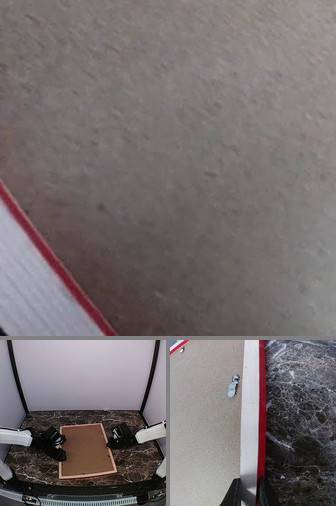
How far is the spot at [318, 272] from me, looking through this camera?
106 mm

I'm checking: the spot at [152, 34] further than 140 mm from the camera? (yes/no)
no

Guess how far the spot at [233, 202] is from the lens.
105 mm

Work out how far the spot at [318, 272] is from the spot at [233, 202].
24 mm

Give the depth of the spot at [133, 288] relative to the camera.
104 mm

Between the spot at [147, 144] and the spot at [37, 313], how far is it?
39 mm

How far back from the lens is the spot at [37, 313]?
95 mm

